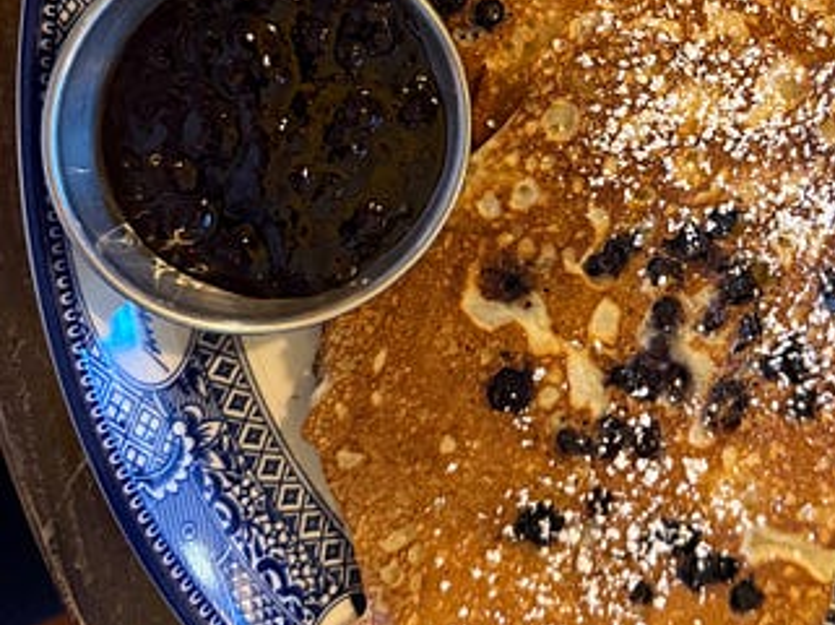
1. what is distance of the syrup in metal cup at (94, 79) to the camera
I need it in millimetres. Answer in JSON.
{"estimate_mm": 378}
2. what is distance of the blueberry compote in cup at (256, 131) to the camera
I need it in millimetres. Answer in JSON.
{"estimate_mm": 378}
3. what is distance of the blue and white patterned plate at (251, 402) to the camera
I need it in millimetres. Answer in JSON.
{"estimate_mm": 414}
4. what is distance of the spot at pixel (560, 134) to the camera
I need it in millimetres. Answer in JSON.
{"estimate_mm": 408}
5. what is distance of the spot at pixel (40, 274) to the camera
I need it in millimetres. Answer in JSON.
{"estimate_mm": 391}
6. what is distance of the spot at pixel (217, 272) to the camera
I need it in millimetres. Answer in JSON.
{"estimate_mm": 385}
